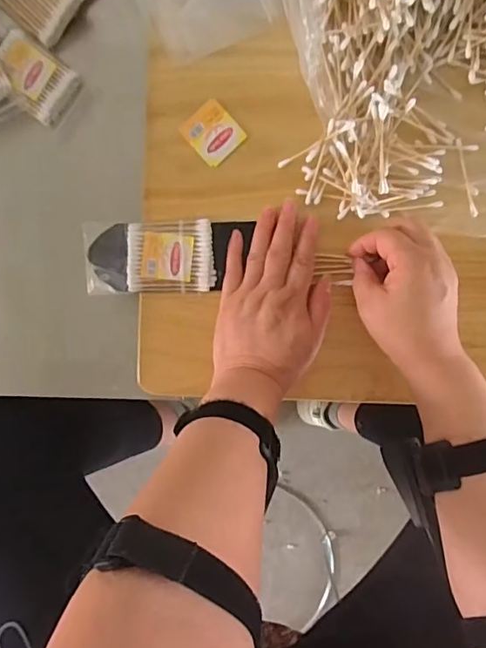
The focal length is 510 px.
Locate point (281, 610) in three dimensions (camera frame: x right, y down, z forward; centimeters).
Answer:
(7.3, 54.1, 95.3)

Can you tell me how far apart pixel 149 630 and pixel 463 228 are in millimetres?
402

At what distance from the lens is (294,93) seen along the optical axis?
17.64 inches

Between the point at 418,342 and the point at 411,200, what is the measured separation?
14.0cm

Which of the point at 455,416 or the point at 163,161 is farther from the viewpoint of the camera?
the point at 163,161

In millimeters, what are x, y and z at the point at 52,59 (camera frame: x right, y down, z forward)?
(-177, -246, 485)

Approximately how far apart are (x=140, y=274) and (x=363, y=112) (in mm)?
236

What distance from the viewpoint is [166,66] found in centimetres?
44.4

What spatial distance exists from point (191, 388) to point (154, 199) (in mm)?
172

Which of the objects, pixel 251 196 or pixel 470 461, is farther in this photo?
pixel 251 196

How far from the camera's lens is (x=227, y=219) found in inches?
17.98

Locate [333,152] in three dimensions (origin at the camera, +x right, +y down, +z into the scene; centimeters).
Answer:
(7.6, -14.5, 43.7)

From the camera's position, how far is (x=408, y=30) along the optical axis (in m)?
0.42

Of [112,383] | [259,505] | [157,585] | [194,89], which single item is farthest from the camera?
[112,383]

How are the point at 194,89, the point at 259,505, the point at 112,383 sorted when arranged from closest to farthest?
the point at 259,505 < the point at 194,89 < the point at 112,383

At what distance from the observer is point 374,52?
0.43 meters

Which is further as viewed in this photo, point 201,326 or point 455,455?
point 201,326

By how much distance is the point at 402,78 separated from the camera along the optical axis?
437mm

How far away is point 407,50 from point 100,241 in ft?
1.01

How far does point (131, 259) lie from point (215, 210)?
8.5 centimetres

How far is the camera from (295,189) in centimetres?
45.3

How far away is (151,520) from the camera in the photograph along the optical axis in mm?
244

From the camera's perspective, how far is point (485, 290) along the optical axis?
457mm
